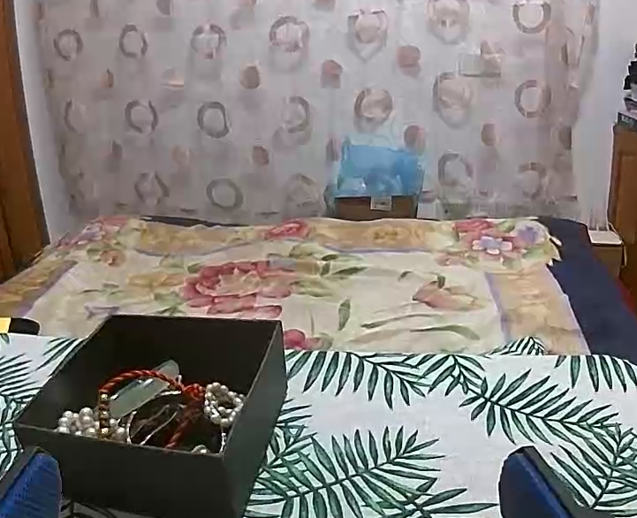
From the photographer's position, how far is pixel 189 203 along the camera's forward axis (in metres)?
2.278

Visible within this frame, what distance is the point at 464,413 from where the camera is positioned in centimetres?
33.7

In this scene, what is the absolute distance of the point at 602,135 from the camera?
198.4cm

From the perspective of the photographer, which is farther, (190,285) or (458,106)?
(458,106)

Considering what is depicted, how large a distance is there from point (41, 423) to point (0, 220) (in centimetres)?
128.5

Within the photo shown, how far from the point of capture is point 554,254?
4.232 feet

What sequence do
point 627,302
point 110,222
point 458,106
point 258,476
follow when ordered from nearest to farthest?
point 258,476
point 627,302
point 110,222
point 458,106

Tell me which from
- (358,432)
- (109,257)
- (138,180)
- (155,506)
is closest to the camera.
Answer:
(155,506)

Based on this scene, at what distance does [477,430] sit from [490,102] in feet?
6.238

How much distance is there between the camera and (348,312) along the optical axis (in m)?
1.081

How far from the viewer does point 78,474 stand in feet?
0.852

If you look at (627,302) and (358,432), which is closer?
(358,432)

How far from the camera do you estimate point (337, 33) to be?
198.3 cm

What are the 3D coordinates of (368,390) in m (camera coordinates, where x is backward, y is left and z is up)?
(-0.367, -0.035, -0.090)

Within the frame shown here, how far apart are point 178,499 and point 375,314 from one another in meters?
0.841

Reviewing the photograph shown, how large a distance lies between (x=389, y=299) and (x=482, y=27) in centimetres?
132.9

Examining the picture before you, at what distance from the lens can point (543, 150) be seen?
200.1 centimetres

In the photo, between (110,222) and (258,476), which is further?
(110,222)

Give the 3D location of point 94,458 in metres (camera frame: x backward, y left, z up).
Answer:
(-0.250, 0.115, -0.102)

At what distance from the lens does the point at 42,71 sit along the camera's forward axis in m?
2.109

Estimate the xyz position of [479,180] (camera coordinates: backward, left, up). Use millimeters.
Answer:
(-2091, -639, 315)

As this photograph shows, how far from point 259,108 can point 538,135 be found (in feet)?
3.629

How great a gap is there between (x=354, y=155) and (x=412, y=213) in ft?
1.129
